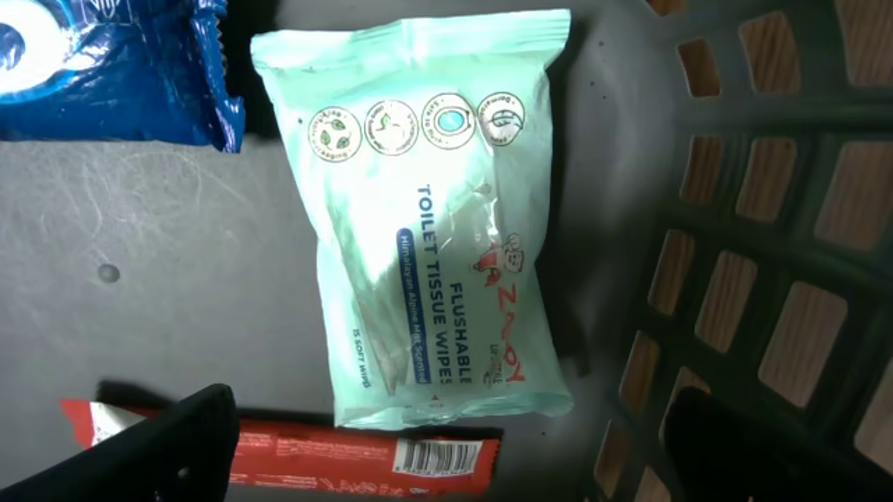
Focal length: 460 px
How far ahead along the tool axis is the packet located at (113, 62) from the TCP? 5.0 cm
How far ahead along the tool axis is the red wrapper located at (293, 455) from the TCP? 4.5 cm
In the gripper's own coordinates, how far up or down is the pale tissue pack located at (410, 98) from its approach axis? up: 5.6 cm
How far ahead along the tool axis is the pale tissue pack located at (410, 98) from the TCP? 5.6 cm
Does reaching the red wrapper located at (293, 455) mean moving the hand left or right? left
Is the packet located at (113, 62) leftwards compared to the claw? yes
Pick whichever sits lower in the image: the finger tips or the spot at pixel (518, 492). the spot at pixel (518, 492)
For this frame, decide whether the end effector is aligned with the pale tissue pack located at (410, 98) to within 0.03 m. no
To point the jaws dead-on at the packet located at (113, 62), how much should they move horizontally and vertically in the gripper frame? left: 8.3 cm, then up: 6.5 cm
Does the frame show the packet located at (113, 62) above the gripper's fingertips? yes
